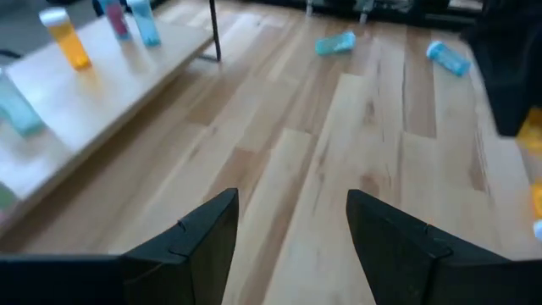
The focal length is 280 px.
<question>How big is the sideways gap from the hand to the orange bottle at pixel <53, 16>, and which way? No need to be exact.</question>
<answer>Left by 25 centimetres</answer>
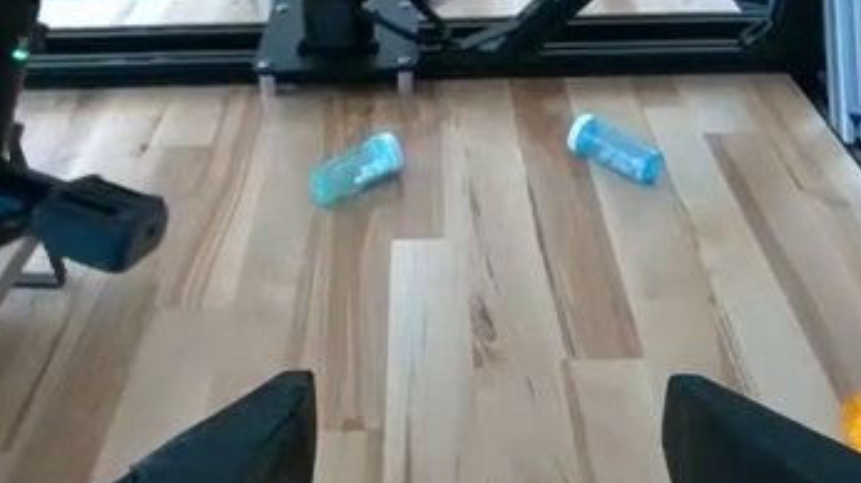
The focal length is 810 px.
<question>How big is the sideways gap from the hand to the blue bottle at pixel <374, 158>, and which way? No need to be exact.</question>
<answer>Left by 5 centimetres</answer>
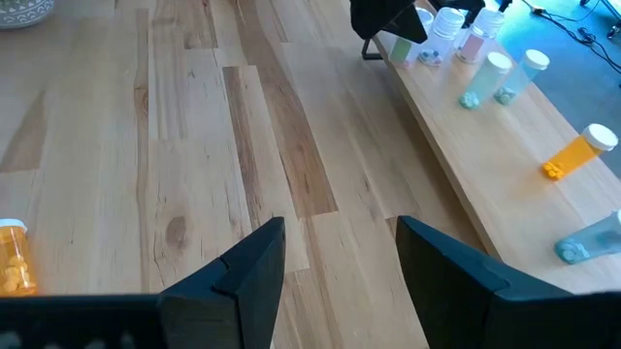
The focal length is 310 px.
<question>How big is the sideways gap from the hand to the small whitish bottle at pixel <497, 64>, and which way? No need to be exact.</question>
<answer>Right by 17 centimetres</answer>
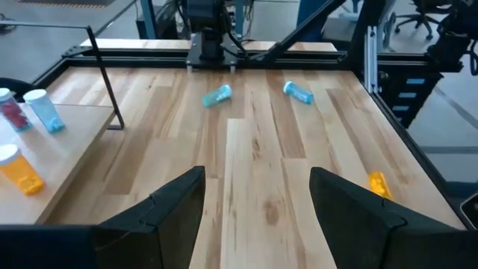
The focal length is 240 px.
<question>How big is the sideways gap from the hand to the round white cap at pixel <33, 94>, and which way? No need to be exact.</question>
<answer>Left by 30 centimetres</answer>
